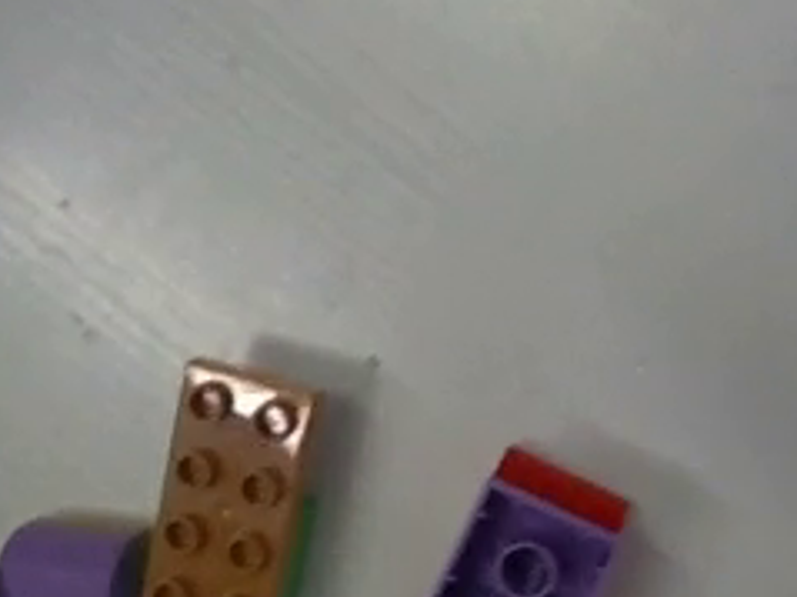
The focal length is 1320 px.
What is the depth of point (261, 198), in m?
0.315
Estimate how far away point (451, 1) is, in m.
0.294
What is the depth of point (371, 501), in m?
0.326
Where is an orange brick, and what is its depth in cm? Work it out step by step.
Pixel: (235, 511)
Edges: (160, 499), (308, 528)
Apparent size = √((308 − 160)² + (528 − 499)²) = 151 px
True size ≈ 3.5 cm
Depth = focal length × true size / apparent size = 1320 × 3.5 / 151 = 30.6 cm
